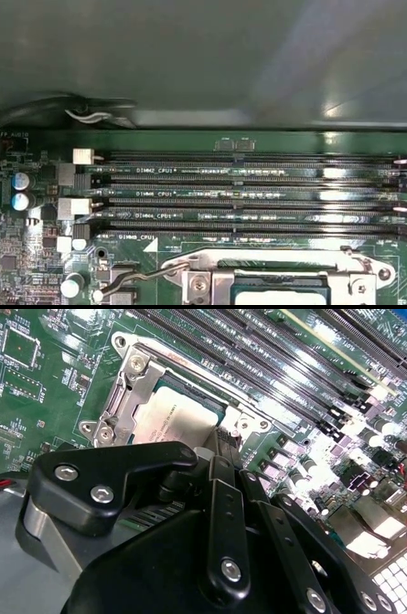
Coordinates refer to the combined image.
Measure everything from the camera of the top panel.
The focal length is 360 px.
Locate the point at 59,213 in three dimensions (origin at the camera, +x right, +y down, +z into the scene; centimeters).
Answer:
(-6.3, 2.7, 15.3)

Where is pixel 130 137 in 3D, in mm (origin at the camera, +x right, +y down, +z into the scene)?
(-33, -7, 161)

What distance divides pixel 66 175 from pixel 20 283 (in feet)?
0.183

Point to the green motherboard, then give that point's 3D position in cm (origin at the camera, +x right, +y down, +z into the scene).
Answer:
[20, 282], at (-8.4, 6.0, 15.6)

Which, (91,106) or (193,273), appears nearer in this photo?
(91,106)

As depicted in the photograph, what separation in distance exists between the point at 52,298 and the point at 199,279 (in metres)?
0.068

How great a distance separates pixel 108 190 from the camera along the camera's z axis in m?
0.157

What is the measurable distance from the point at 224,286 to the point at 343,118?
0.276ft

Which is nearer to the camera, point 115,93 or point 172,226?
point 115,93

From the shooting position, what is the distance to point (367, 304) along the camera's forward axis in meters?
0.156

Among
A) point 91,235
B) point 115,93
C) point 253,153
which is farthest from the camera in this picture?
point 253,153

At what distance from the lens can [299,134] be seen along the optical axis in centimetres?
16.4

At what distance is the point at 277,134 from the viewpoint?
0.538ft

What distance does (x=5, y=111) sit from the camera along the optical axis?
119 millimetres

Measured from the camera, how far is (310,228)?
16.1 centimetres

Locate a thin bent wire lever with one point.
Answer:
(143,277)

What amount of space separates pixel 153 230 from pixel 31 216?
5.6cm

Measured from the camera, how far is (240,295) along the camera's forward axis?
0.152 m

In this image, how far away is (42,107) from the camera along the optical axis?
119 millimetres
